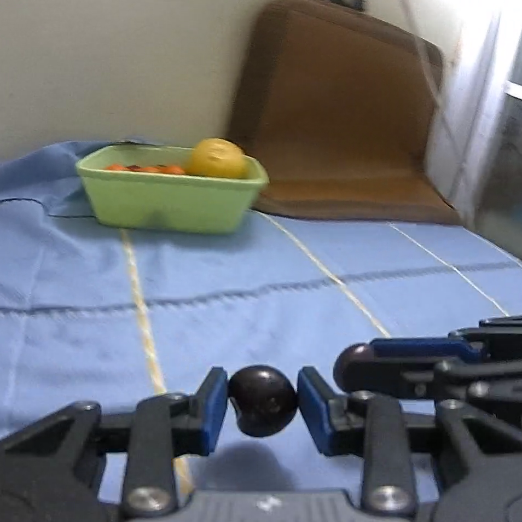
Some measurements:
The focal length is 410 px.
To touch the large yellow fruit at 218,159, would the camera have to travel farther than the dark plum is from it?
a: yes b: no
a
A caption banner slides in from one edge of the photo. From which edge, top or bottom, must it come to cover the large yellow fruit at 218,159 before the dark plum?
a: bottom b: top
b
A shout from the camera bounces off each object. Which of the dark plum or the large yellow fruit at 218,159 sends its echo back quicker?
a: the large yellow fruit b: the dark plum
b
